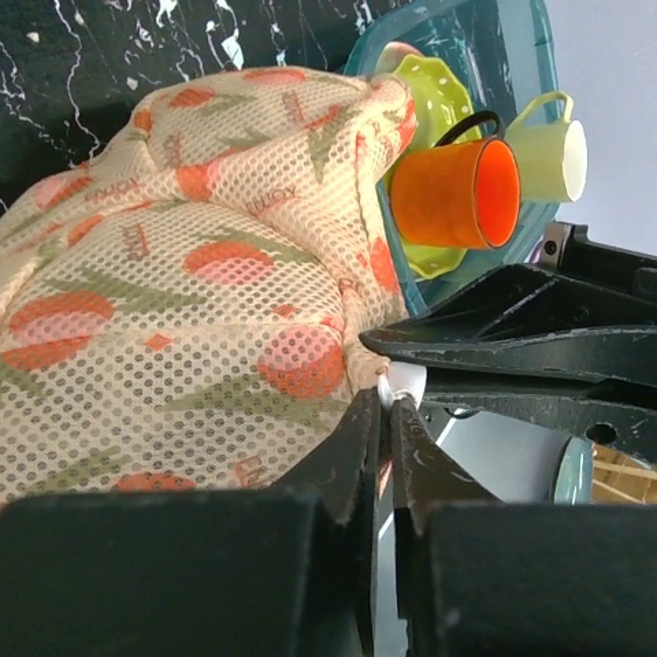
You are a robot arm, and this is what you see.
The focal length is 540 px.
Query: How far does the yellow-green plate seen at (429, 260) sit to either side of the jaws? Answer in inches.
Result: 1.2 in to the right
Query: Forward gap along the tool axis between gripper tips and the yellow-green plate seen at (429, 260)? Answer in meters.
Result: 0.299 m
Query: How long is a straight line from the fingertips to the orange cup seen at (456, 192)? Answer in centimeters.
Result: 30.0 cm
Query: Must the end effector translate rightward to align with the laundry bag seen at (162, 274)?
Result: no
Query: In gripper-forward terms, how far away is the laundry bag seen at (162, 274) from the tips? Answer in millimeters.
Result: 30 mm
